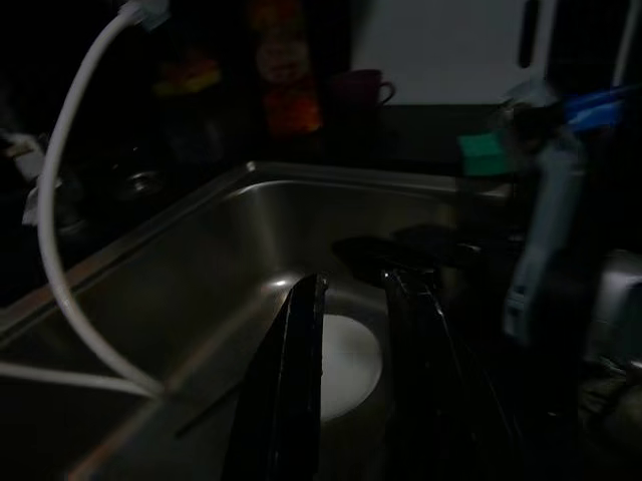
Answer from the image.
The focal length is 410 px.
Operator: Is the dim stainless steel sink basin at <252, 242> further back in the scene than the spot at <4, 327>?
Robot: Yes.
Operator: Is the green sponge at <482, 151> further back in the scene than the white flexible hose at <47, 203>?
Robot: Yes.
Operator: Is the spot at <150, 262> further back in the scene than the spot at <299, 183>?
Robot: No.
Operator: Is the spot at <81, 322> further back in the scene than the spot at <345, 316>?
Robot: No.
